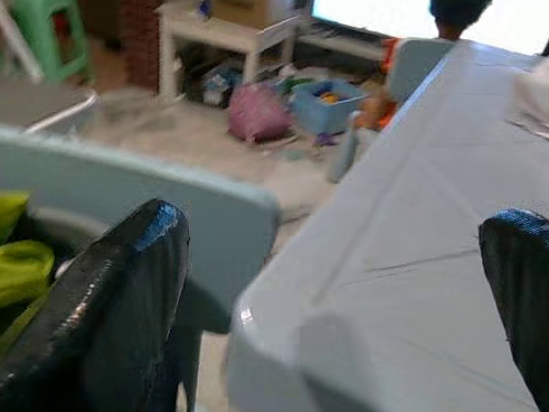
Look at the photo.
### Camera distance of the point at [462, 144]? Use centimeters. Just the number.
34

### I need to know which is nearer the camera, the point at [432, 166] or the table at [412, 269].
table at [412, 269]

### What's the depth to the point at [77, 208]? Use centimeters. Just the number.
48

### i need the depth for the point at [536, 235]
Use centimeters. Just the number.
8

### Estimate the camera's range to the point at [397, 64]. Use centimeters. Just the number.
118

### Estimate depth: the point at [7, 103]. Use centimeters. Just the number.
104

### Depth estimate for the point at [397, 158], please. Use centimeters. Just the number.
30

